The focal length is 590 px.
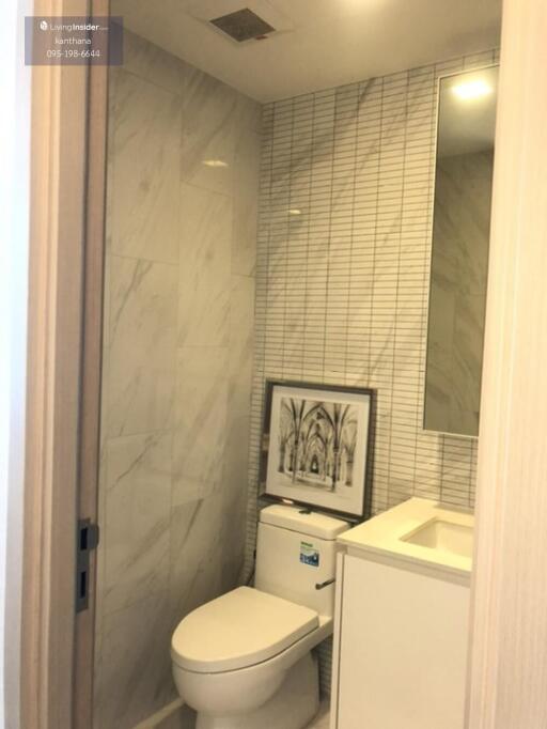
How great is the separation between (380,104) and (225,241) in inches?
30.7

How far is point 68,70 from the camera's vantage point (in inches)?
35.8

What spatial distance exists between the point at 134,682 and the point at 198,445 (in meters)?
0.85

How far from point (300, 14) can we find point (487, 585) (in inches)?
69.3

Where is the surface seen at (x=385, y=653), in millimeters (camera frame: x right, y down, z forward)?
(316, 817, 1663)

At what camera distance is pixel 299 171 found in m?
2.43

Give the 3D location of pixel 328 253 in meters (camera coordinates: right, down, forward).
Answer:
(0.22, -0.44, 2.34)

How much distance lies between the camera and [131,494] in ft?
6.62

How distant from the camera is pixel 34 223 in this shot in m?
0.90

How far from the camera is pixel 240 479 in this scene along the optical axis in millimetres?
2541

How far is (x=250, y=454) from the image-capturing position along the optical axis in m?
2.58

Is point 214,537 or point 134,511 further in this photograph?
point 214,537

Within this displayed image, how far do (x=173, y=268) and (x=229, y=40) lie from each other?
0.79 meters

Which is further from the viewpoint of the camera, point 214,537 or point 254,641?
point 214,537

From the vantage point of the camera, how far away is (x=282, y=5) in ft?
5.78

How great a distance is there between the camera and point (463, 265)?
198cm

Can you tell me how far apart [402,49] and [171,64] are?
0.80 meters

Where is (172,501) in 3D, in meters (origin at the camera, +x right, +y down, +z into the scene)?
(-0.37, 0.51, 2.18)

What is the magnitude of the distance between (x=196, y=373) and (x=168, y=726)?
4.26ft

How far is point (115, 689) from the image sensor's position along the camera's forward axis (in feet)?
6.53
